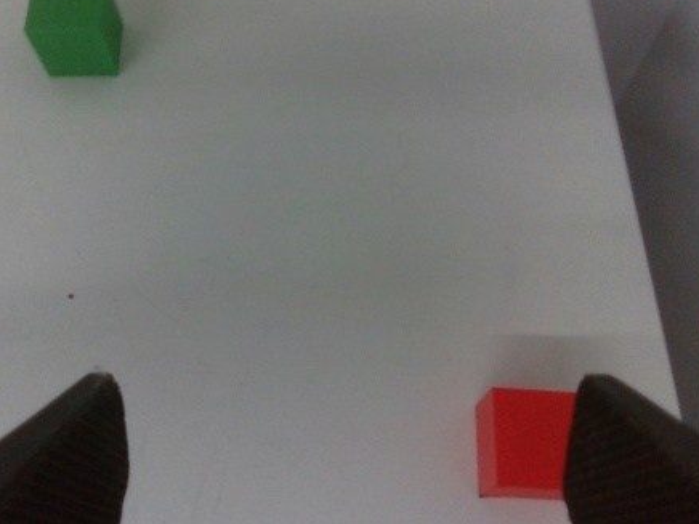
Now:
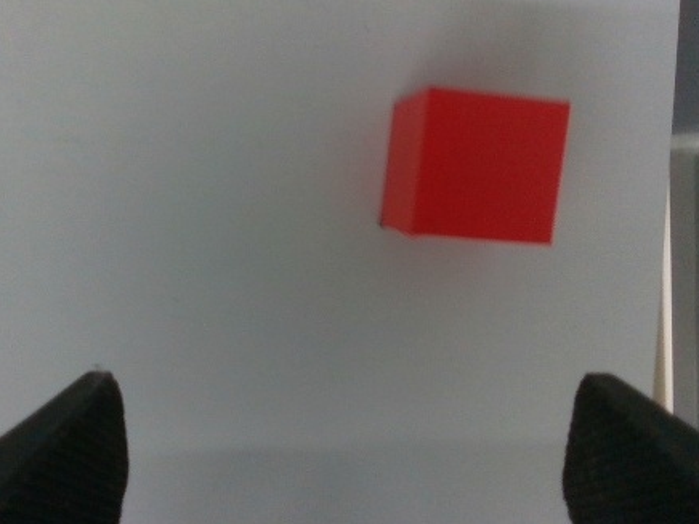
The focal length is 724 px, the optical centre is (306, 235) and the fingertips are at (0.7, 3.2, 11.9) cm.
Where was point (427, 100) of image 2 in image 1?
[492, 395]
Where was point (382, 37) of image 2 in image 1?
[460, 363]
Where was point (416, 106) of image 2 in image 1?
[486, 402]
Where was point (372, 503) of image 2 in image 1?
out of view
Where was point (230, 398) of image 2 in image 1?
out of view
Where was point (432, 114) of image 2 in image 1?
[498, 404]
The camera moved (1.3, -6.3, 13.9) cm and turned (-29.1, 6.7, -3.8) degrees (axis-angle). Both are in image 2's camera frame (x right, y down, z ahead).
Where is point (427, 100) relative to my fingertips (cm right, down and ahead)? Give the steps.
In image 1: (492, 395)
Lens distortion: small
Corrected for the turn = (492, 395) rotated by (29.1, -6.7, 3.8) degrees = (406, 28)
Shift in y = 28 - 100 = -72 px
Pixels from centre = 28 - 235 = -207 px
Depth = (focal length · move down - pixels from centre · move ahead) / shift = (724 · (-6.3) - (-207) · 13.9) / (-72) = (-4561.2 - (-2877.3)) / (-72) = -1683.9 / (-72) = 23.4 cm
Right of the camera = (x - centre x) · depth / focal length = (427 - 306) · 23.4 / 724 = 3.9 cm
Down from the camera = (y - centre y) · depth / focal length = (100 - 235) · 23.4 / 724 = -4.4 cm
Offset = (right, down, depth) - fingertips = (3.9, -4.4, 23.4) - (0.7, 3.2, 11.9) = (3.2, -7.6, 11.5) cm
Would closing now pinch that exact spot? no
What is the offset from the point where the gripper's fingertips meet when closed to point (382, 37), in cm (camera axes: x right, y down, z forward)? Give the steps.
In image 1: (460, 363)
Lens distortion: small
Corrected for the turn = (460, 363) rotated by (29.1, -6.7, 3.8) degrees = (379, -7)
Shift in y = -7 - 37 = -44 px
Pixels from centre = -7 - 235 = -242 px
Depth = (focal length · move down - pixels from centre · move ahead) / shift = (724 · (-6.3) - (-242) · 13.9) / (-44) = (-4561.2 - (-3363.8)) / (-44) = -1197.4 / (-44) = 27.2 cm
Right of the camera = (x - centre x) · depth / focal length = (382 - 306) · 27.2 / 724 = 2.9 cm
Down from the camera = (y - centre y) · depth / focal length = (37 - 235) · 27.2 / 724 = -7.4 cm
Offset = (right, down, depth) - fingertips = (2.9, -7.4, 27.2) - (0.7, 3.2, 11.9) = (2.2, -10.6, 15.3) cm
Would closing now pinch that exact spot? no
